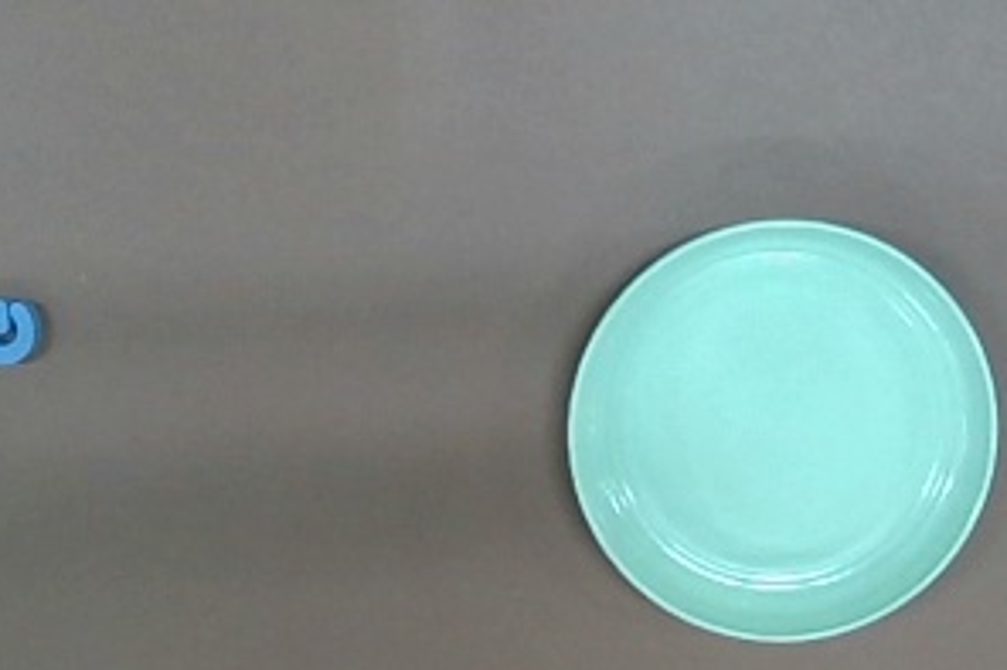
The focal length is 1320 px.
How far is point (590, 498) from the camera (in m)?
0.608
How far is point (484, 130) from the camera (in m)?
0.612
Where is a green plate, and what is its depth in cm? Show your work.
Position in the image: (780, 440)
Opposite edges: (569, 431), (995, 431)
Apparent size = 995 − 569 = 426 px
Actual size ≈ 19.6 cm
Depth = focal length × actual size ÷ apparent size = 1320 × 19.6 ÷ 426 = 60.7 cm
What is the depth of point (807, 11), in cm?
60.7
